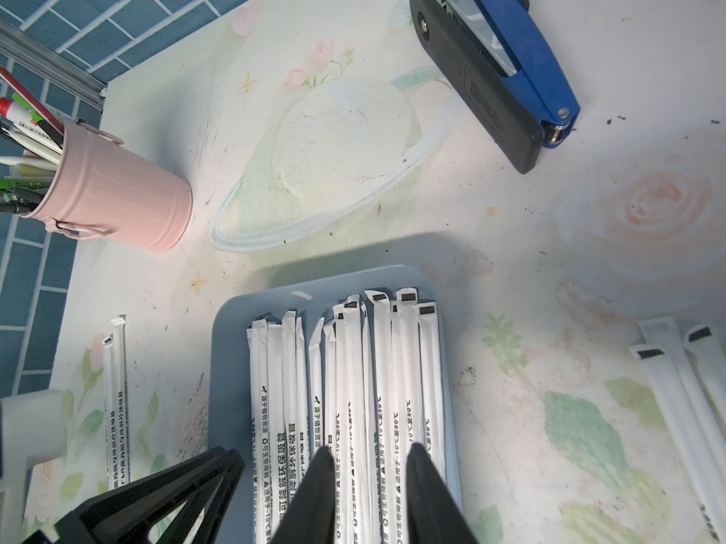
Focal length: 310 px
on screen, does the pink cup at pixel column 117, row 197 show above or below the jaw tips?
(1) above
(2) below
1
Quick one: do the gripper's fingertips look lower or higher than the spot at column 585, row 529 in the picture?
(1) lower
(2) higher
2
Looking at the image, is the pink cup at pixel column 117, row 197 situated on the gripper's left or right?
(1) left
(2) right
1
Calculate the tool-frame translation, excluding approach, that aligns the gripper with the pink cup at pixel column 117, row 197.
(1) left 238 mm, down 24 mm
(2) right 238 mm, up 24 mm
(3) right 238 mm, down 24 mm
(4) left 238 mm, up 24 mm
4
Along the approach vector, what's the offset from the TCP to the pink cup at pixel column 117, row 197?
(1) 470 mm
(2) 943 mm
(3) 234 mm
3
